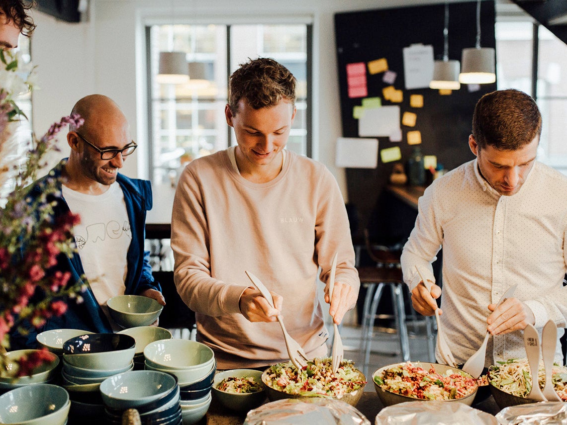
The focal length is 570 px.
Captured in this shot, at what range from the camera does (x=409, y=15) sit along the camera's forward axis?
5.55 m

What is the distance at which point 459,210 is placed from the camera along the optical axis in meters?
1.85

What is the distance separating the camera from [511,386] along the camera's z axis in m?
1.33

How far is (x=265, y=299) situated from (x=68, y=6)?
502 centimetres

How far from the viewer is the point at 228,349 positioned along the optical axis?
1.68m

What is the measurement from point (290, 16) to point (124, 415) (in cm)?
546

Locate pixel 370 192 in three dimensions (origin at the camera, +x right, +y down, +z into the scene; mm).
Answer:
(872, -199, 5779)

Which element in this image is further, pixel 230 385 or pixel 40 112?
pixel 40 112

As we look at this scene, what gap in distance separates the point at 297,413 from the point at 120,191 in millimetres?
1138

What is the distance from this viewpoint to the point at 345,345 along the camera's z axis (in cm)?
508

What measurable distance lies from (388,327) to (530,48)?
10.2 feet

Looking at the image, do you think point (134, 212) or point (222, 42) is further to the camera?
point (222, 42)

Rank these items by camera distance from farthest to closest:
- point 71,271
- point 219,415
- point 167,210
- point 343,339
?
point 343,339, point 167,210, point 71,271, point 219,415

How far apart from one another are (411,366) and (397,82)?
458cm

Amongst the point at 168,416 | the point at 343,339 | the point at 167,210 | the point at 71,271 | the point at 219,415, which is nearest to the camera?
the point at 168,416

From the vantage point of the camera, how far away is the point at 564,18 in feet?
14.5

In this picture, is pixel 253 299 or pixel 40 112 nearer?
pixel 253 299

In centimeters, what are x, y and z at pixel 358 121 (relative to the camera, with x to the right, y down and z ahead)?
(74, -91, 571)

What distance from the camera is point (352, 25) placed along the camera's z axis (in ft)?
18.4

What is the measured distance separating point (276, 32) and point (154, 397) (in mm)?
5506

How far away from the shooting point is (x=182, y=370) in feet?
3.91

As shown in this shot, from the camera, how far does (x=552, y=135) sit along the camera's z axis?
593 centimetres

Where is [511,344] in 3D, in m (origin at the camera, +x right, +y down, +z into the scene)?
(0.70, 0.41, 1.79)
